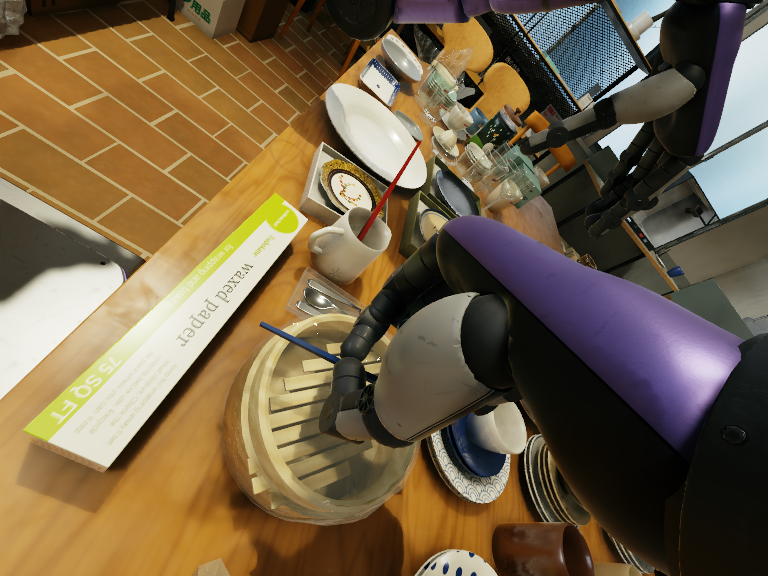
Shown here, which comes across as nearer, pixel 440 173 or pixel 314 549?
pixel 314 549

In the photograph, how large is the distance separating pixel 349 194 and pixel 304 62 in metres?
2.104

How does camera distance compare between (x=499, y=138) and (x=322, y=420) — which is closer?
(x=322, y=420)

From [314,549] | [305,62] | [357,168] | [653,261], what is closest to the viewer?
[314,549]

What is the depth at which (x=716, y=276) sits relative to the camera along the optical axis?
3819mm

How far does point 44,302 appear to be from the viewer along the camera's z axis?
0.583 metres

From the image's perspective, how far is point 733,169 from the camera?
303.1cm

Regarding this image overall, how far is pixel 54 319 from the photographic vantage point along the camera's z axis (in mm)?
582

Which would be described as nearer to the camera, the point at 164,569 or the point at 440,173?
the point at 164,569

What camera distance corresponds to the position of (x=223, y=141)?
1.380 metres

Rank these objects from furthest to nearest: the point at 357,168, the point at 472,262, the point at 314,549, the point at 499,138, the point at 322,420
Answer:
the point at 499,138 > the point at 357,168 > the point at 314,549 > the point at 322,420 > the point at 472,262

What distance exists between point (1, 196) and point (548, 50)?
3.453 metres

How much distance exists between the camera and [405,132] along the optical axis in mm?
812

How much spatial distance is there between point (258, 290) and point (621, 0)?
3.507 metres

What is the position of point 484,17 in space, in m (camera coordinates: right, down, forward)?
(0.777, -2.092, 2.484)

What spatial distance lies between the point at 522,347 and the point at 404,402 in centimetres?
6.5

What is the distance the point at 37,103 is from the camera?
3.216ft

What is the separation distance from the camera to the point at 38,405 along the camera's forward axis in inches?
9.30

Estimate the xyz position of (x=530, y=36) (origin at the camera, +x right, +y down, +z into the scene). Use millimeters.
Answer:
(1107, -1900, 2427)

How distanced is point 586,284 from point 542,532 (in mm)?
454

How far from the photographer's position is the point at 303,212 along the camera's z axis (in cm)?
49.8

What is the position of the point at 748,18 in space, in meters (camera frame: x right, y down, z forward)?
(2.625, -1.941, 2.314)

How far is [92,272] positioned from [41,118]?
728 mm
